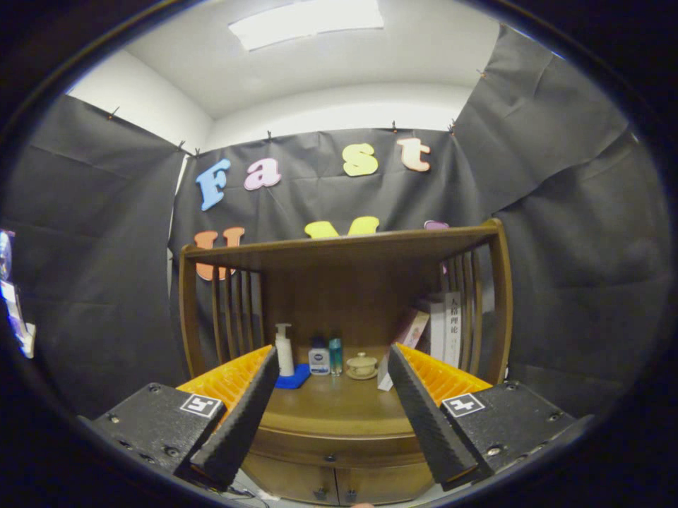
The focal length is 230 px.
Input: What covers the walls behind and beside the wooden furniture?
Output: The walls are largely covered with black sheets of material.
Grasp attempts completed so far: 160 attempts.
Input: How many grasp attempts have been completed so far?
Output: A total of 160 grasp attempts have been completed so far.
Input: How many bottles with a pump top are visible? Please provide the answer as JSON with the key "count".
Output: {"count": 1}
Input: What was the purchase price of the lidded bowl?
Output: The purchase price of the lidded bowl cannot be determined from the photo.
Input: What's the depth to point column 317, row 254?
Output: 0.408 m
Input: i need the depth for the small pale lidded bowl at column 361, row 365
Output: 0.521 m
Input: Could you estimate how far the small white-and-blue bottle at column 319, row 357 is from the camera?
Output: 0.573 m
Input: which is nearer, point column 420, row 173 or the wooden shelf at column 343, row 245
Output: the wooden shelf at column 343, row 245
